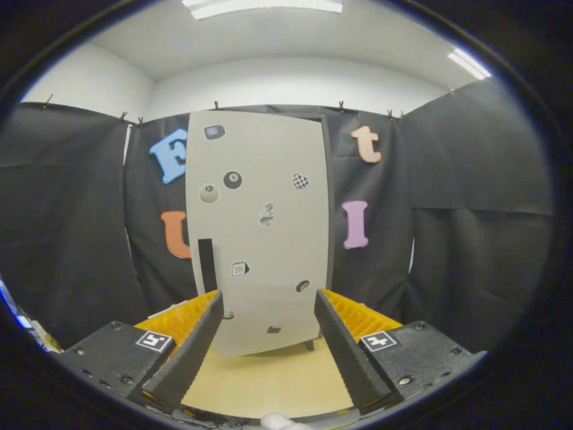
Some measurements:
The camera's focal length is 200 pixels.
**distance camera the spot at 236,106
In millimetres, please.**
1019 millimetres

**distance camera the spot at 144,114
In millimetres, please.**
1020 millimetres

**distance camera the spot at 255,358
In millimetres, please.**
543 millimetres

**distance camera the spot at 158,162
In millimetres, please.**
979 millimetres

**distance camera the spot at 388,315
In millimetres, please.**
1139 millimetres

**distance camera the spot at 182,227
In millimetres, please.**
966 millimetres

